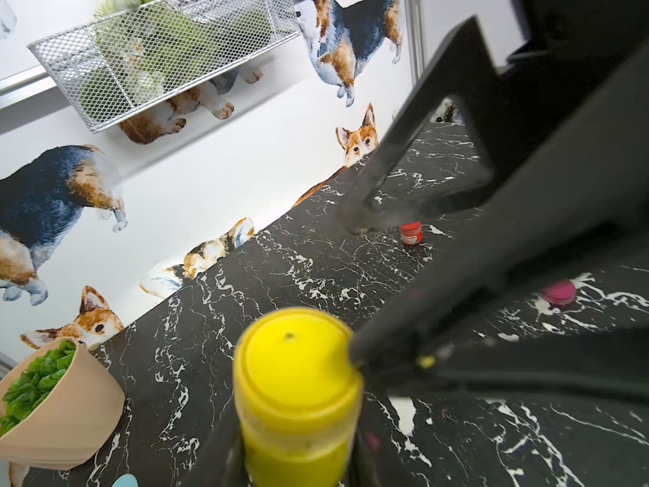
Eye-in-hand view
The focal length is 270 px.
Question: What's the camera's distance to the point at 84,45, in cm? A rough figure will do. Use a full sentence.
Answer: The estimated depth of the point at 84,45 from the camera is 33 centimetres.

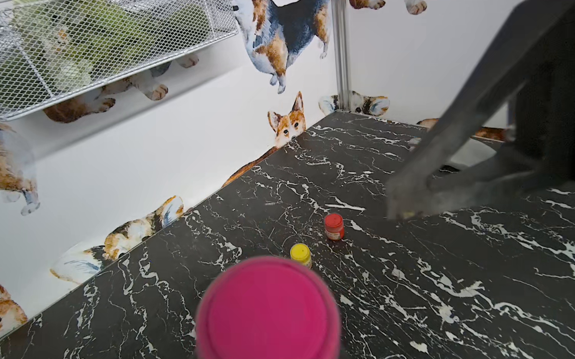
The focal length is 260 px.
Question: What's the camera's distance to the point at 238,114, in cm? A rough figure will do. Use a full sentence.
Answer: The estimated depth of the point at 238,114 from the camera is 70 centimetres.

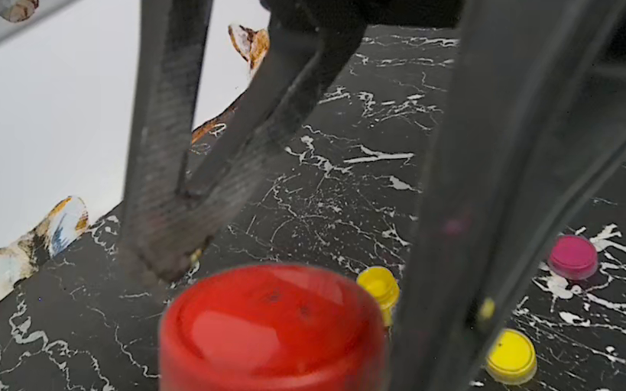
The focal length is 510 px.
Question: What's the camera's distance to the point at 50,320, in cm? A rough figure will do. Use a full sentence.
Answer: The estimated depth of the point at 50,320 from the camera is 55 centimetres.

